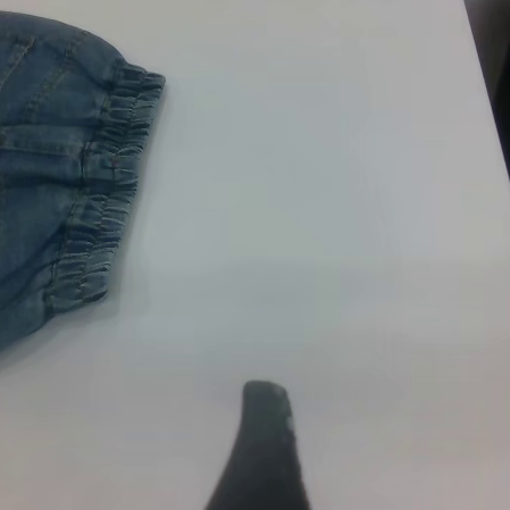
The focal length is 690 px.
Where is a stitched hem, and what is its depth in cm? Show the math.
Position in the image: (109, 164)
Endpoints: (81, 187), (131, 200)
Size in the image = sqrt((131 - 81)^2 + (200 - 187)^2) = 52 px
Real size: about 3.8 cm
Depth = focal length * real size / size in the image = 690 * 3.8 / 52 = 50.4 cm
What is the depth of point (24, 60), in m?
0.57
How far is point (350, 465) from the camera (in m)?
0.39
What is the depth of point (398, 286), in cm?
44.5
